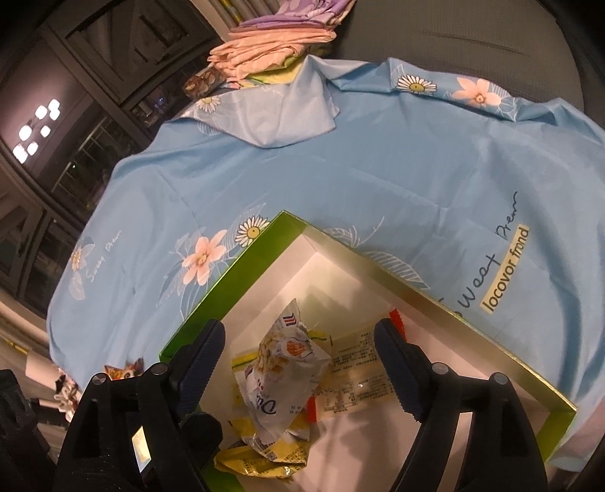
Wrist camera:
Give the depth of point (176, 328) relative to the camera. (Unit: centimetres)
It's 31.1 centimetres away.
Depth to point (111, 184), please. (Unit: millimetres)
I'd say 439 millimetres.
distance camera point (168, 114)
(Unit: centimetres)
I'd say 88.6 centimetres.
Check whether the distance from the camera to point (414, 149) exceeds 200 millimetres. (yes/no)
Yes.
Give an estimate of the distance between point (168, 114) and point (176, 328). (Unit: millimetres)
Looks like 1135 millimetres.
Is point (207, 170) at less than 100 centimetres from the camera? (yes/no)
Yes.
